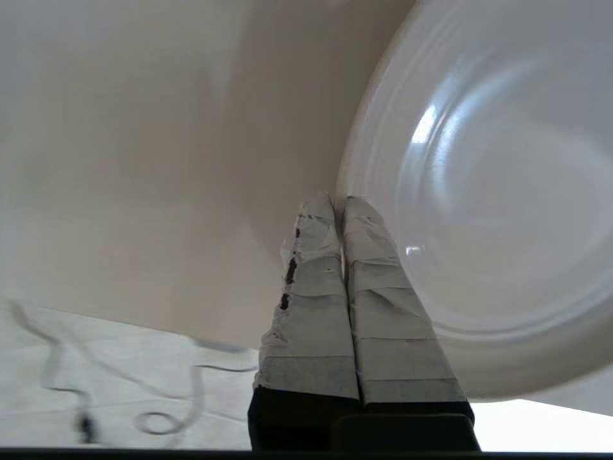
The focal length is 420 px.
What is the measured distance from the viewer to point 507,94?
17.1 cm

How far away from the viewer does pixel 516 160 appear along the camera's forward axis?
185 mm

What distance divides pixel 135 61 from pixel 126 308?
0.108 meters

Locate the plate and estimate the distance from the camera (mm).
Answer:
(532, 192), 192 mm

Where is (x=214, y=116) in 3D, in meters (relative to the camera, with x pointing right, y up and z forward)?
(-0.033, 0.041, 0.150)

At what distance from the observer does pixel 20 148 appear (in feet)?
0.486

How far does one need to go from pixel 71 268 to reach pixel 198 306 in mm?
56

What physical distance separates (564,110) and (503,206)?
0.047m

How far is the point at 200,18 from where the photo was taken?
0.134 m

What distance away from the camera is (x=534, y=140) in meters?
0.183

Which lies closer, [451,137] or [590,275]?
[451,137]

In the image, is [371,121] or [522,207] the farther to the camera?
[522,207]

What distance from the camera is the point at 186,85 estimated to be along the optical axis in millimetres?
144

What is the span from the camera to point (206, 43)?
138 mm

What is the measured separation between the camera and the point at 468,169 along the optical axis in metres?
0.182

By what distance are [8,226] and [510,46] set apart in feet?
0.677

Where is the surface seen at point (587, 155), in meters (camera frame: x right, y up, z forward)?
(0.128, 0.034, 0.189)
